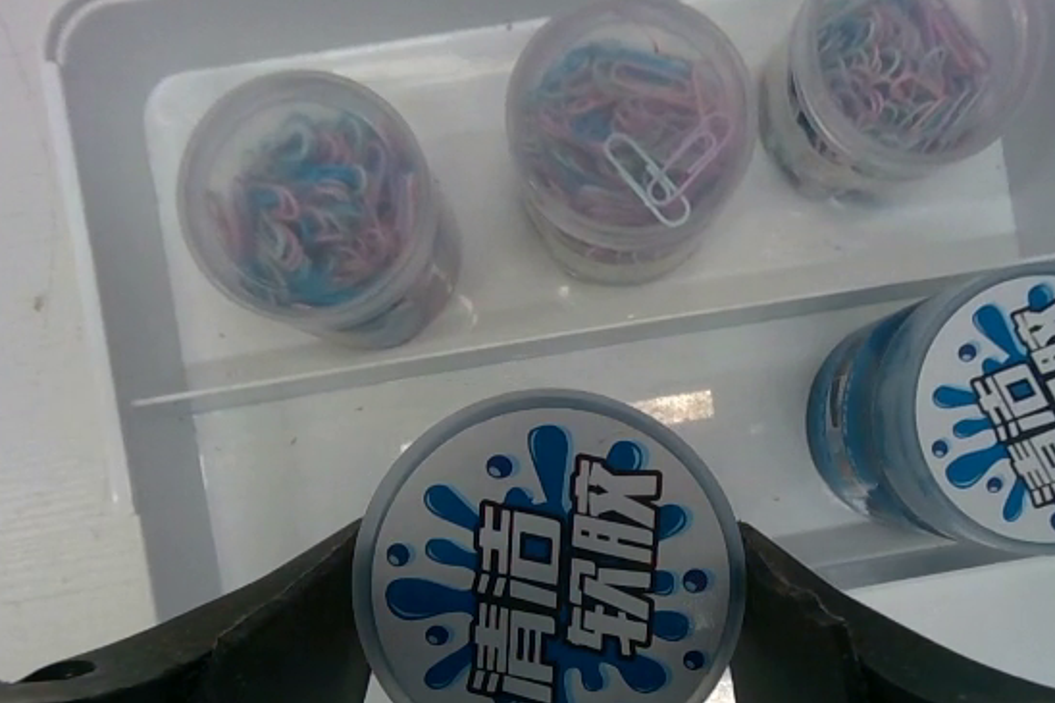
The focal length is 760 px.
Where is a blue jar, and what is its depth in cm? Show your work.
Location: (1007, 415)
Edge pixels: (999, 274), (999, 547)
Size in the image = 547 − 274 = 273 px
Physical size ≈ 6.0 cm
Distance = focal length × physical size ÷ size in the image = 760 × 6.0 ÷ 273 = 16.7 cm
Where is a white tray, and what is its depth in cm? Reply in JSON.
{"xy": [260, 436], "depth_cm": 22.8}
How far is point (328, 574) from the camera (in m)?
0.113
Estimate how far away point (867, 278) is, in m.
0.231
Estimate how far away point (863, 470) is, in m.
0.195
